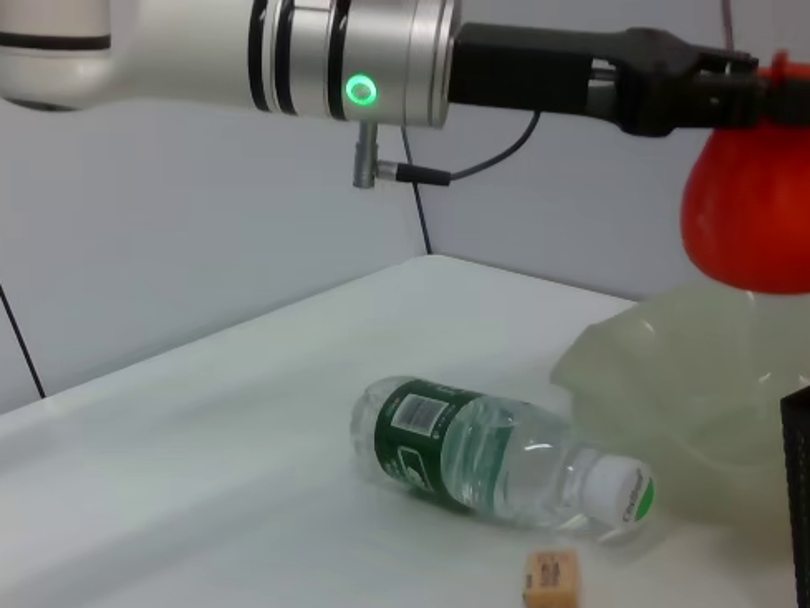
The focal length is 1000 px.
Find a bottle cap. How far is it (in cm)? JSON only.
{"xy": [620, 487], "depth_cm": 44.9}
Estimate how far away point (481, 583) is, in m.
0.478
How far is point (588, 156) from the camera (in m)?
0.745
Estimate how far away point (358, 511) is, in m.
0.572
